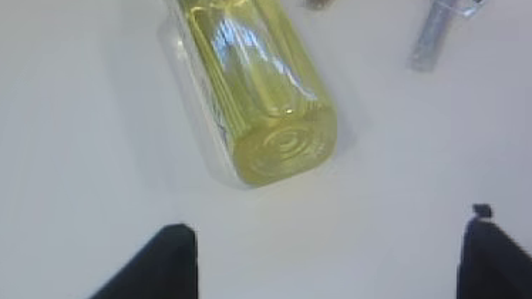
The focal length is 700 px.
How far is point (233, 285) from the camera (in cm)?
36.6
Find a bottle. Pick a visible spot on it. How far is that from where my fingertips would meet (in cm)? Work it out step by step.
Where the fingertips would meet: pixel (328, 270), depth ≈ 12.0 cm
Bottle: pixel (268, 101), depth ≈ 37.0 cm
Forward = object depth - fingertip depth = 37.0 - 12.0 = 25.0 cm
Right of the fingertips ≈ -2.7 cm
Down from the fingertips ≈ -2.4 cm
Total distance = sqrt(forward^2 + right^2 + down^2) = sqrt(25.0^2 + (-2.7)^2 + (-2.4)^2) = 25.3 cm
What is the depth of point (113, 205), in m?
0.397
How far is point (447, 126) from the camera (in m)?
0.429
